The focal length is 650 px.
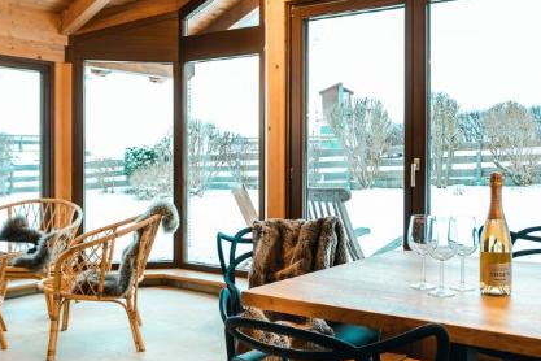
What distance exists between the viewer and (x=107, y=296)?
4167mm

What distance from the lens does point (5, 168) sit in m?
6.03

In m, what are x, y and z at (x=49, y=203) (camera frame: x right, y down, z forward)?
(-1.86, 0.19, 5.82)

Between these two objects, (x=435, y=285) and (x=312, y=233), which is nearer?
(x=435, y=285)

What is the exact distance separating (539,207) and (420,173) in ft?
2.41

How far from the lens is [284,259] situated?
3.10 meters

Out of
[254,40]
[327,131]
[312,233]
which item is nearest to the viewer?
[312,233]

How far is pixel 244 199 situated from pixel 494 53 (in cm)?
211

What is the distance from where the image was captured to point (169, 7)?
6.06 metres

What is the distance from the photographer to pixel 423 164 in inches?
155

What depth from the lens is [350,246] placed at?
168 inches

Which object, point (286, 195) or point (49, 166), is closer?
point (286, 195)

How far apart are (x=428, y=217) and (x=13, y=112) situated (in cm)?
498

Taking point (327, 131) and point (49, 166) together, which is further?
point (49, 166)

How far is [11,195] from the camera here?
6053 millimetres

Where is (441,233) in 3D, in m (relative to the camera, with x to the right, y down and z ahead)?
(0.53, 0.16, 1.97)

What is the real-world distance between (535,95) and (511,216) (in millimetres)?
687

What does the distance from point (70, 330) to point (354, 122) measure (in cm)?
239

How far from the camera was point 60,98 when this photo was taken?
6.27 metres

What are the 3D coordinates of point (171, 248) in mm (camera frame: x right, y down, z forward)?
(-888, 628, 6186)

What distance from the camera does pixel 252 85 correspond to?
18.4 ft

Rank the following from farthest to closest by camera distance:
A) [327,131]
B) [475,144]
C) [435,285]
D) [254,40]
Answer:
[254,40], [327,131], [475,144], [435,285]

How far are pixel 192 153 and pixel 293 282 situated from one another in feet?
13.3
